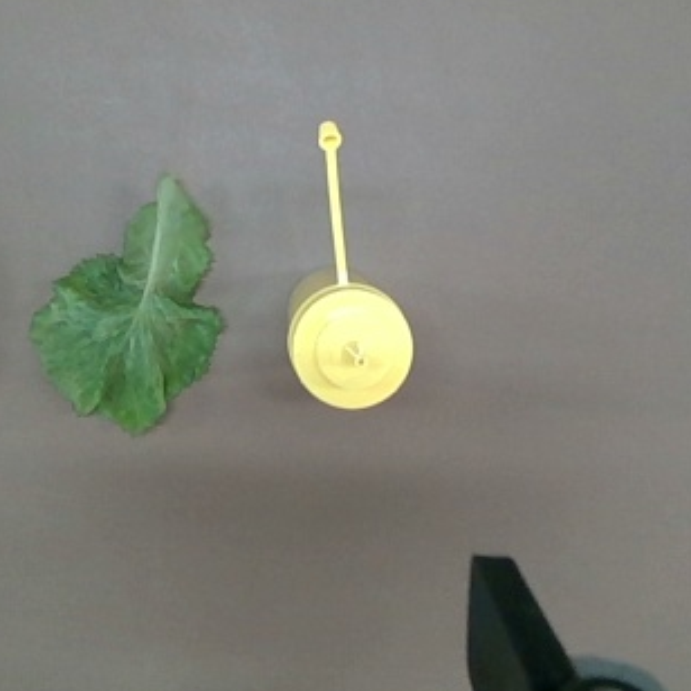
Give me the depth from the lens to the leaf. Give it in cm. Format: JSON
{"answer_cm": 58.3}
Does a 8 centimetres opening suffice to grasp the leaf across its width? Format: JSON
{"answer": false}
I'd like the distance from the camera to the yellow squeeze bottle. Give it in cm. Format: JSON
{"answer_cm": 42.5}
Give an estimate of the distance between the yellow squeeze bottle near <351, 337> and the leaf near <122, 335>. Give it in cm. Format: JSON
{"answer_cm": 21.2}
